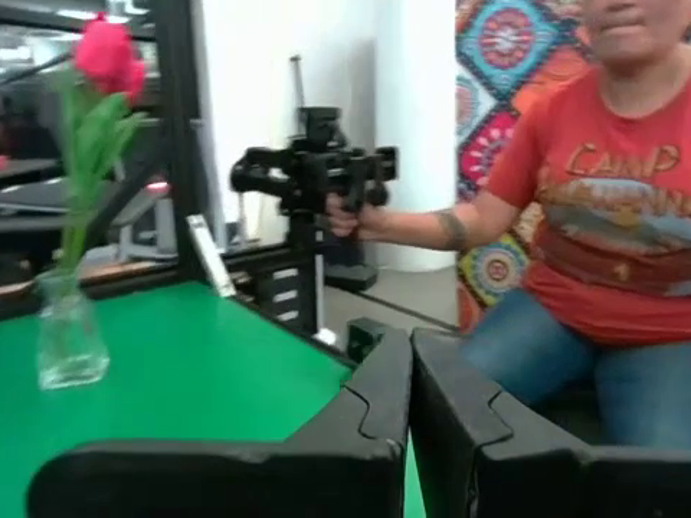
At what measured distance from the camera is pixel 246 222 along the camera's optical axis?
2.621m

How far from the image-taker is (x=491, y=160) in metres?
1.878

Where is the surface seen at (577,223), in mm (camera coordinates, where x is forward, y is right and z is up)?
(789, 404, 61)

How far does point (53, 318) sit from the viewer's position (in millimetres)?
467

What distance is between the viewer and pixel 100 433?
40.5cm

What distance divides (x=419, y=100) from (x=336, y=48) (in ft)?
2.666

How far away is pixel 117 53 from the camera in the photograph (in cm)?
33.8

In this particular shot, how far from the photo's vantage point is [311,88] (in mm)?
3457

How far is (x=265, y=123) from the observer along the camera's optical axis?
134.29 inches

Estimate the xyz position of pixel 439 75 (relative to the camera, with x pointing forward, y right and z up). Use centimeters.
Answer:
(295.9, 60.5, 117.2)

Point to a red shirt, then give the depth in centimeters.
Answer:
(637, 203), 71.9 centimeters

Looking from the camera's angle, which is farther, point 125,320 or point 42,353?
point 125,320

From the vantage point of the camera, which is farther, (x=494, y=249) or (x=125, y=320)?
(x=494, y=249)

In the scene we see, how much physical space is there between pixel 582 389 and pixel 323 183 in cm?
63.0

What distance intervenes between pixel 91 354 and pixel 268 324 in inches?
8.34

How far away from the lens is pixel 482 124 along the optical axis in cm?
186.3

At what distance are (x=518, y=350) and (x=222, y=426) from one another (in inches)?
24.63
